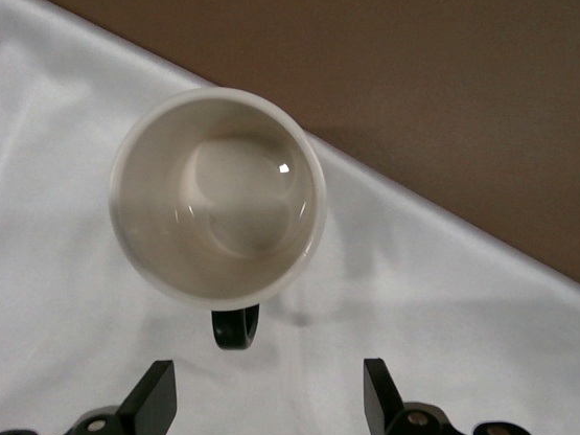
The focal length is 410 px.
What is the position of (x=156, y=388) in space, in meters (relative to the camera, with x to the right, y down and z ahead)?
(-0.044, 0.056, 0.132)

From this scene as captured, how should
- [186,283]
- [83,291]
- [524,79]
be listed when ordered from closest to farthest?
1. [186,283]
2. [524,79]
3. [83,291]

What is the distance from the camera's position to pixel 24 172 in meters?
0.259

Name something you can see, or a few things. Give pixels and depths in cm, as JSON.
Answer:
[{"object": "cloth", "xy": [270, 374], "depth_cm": 26.2}]

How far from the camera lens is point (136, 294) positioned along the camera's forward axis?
0.262 meters

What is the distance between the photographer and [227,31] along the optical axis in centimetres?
24.9

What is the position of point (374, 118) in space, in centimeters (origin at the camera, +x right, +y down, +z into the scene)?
(5.2, -6.1, 24.9)

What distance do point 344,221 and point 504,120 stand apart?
0.116 m

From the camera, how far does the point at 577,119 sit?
0.244 meters

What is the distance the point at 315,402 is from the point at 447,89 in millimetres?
216

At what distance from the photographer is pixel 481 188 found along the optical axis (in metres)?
0.250

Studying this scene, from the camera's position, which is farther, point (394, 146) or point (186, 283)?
point (394, 146)

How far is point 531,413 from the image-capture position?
0.842ft

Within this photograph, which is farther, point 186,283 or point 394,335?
point 394,335

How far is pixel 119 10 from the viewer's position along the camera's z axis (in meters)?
0.250

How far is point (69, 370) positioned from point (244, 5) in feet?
0.857

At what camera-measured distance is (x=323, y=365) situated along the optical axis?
0.260 meters

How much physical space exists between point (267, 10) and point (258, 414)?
257 mm
